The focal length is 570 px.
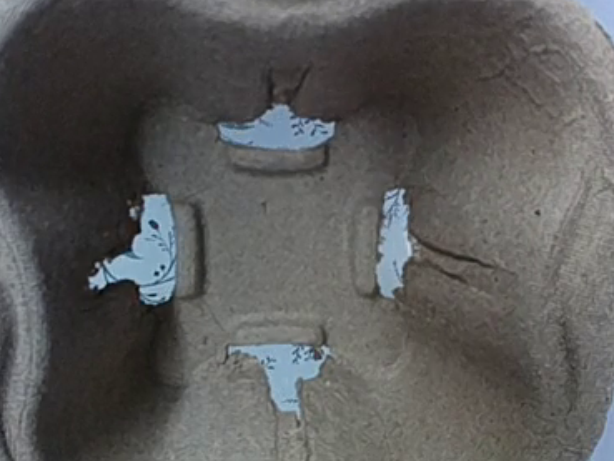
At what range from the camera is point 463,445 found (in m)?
0.092

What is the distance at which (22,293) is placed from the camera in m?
0.071

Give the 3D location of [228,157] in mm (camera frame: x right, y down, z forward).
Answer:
(-14, -14, 105)

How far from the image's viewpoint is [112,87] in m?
0.086

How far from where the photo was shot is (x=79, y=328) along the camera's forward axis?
85 millimetres

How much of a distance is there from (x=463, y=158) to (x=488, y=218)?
12 mm

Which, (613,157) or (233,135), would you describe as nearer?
(613,157)

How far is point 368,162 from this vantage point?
10.7 centimetres

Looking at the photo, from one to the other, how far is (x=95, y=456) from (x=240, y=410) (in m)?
0.029

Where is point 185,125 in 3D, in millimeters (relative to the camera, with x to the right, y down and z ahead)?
(-22, -19, 102)

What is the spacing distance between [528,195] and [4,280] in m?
0.077

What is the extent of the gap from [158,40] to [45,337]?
0.045 m

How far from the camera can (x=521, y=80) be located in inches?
3.07

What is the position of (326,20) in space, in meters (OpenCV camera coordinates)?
(0.003, -0.027, 0.070)

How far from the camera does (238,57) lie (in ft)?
0.261

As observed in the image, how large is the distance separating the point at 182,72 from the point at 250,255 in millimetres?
40

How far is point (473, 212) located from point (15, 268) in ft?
0.237

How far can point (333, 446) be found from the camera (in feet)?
0.322

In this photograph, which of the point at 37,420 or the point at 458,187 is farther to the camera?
the point at 458,187

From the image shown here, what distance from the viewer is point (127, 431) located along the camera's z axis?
0.095 meters
